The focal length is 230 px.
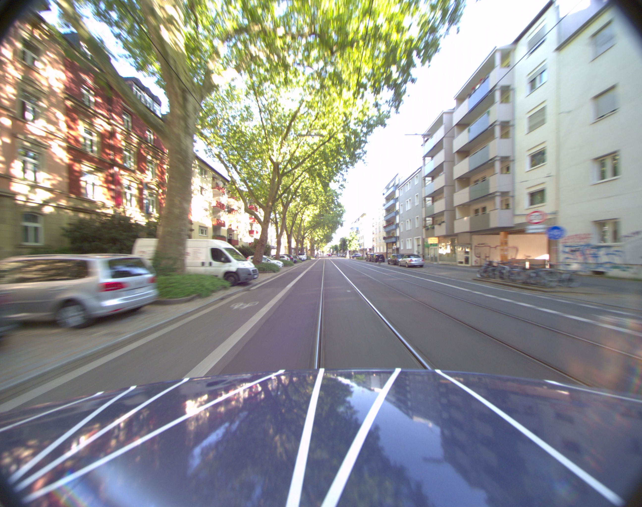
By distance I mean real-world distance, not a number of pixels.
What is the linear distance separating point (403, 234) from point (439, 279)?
29.7 metres

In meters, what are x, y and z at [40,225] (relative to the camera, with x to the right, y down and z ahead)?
(-17.09, -1.87, 13.68)

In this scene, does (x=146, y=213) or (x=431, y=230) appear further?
(x=431, y=230)

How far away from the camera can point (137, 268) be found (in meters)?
6.10

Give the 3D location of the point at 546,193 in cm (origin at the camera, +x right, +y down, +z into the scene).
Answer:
(1513, -419, 1520)

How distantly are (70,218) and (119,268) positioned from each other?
15.7 m

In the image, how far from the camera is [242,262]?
12.3 metres

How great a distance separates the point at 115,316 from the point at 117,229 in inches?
551

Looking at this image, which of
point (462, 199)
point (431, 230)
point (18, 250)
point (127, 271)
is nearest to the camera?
point (127, 271)

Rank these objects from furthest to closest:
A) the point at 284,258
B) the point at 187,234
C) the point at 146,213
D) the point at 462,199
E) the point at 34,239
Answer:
the point at 284,258, the point at 462,199, the point at 146,213, the point at 34,239, the point at 187,234

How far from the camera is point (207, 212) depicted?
32.9m

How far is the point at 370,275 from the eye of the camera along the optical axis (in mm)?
16351

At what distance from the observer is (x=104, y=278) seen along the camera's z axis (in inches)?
203

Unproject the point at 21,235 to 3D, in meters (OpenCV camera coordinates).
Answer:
(-16.91, -1.14, 12.67)

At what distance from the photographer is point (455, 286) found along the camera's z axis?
37.6 feet

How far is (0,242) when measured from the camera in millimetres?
11414

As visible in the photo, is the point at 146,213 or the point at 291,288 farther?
the point at 146,213

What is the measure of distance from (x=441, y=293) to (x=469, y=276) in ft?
28.7

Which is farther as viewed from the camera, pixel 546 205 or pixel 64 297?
pixel 546 205

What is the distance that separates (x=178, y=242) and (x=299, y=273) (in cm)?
1094

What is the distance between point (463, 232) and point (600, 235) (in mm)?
9675

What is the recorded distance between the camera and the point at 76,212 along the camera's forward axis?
1550 centimetres

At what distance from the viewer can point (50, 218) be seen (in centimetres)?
1406
